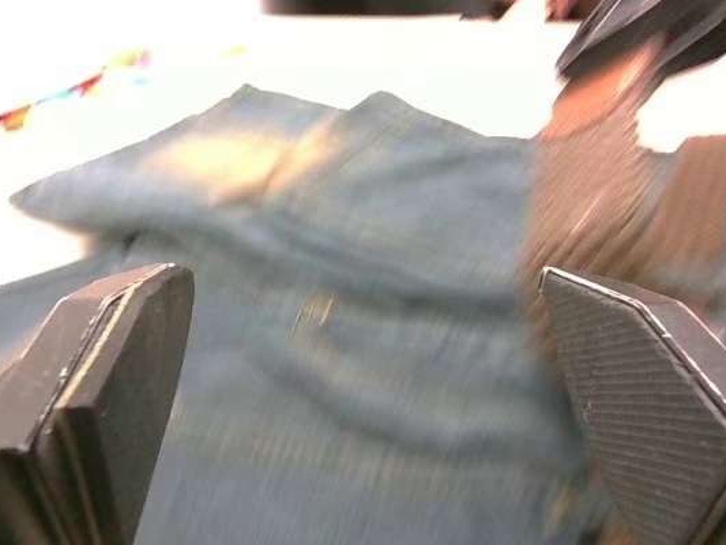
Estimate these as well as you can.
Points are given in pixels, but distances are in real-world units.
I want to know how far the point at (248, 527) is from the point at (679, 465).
0.156 metres
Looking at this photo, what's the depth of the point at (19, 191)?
0.407 metres
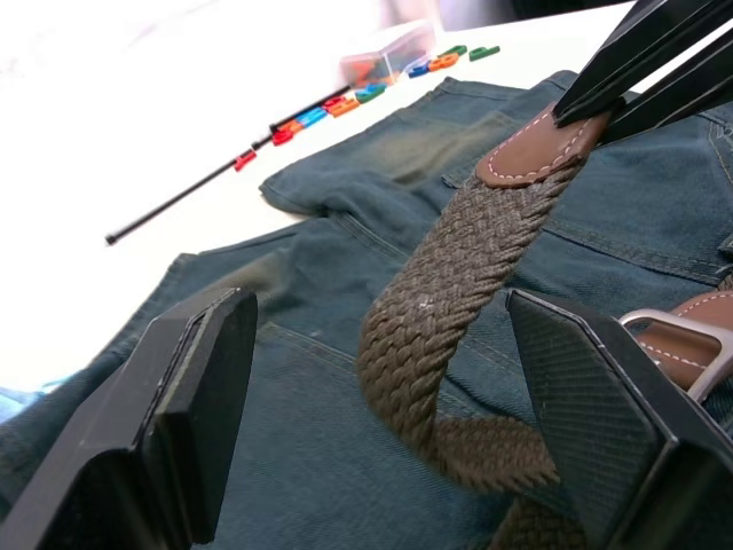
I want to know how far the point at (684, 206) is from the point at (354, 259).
0.196 metres
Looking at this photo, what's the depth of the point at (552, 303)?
0.083 metres
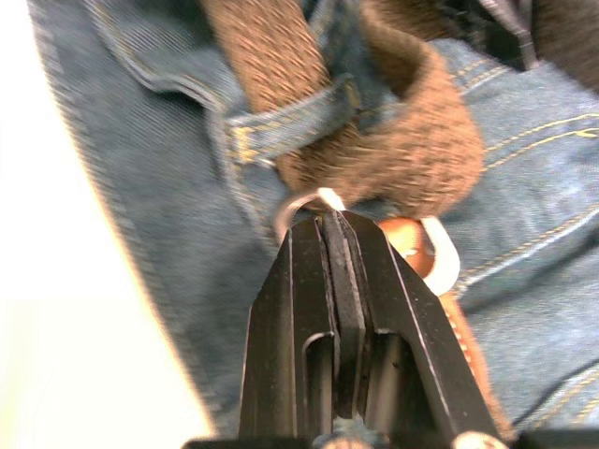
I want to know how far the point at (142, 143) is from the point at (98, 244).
0.037 metres
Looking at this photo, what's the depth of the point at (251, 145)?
0.119 metres
